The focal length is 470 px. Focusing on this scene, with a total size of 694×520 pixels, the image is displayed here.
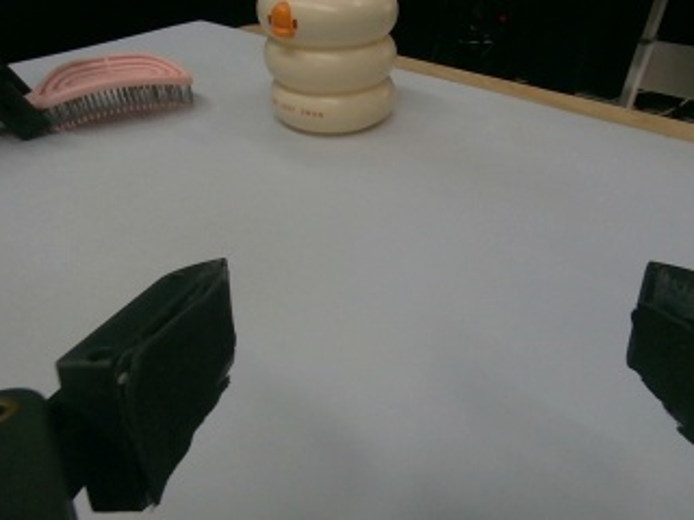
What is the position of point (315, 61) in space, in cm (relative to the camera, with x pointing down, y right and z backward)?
(-13.8, -2.1, -33.1)

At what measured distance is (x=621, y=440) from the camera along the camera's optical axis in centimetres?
16.7

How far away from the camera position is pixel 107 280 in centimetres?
24.8

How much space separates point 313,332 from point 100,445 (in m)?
0.152

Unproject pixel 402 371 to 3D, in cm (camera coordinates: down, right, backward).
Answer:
(4.7, 2.3, -19.6)

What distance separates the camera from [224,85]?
0.465 metres

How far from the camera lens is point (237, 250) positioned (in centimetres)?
26.4

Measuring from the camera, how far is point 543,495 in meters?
0.154

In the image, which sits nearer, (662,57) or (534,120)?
(534,120)

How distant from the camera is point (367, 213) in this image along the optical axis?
28.7cm

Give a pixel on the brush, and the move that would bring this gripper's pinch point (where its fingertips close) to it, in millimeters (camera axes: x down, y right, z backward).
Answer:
(111, 81), offset (-149, -204, -276)

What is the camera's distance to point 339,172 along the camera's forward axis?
1.072ft

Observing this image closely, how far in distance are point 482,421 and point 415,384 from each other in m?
0.030

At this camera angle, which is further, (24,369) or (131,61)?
(131,61)

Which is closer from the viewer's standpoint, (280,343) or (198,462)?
(198,462)

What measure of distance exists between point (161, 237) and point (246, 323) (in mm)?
91

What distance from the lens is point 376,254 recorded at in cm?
25.6

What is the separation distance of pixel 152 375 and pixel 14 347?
0.192 metres
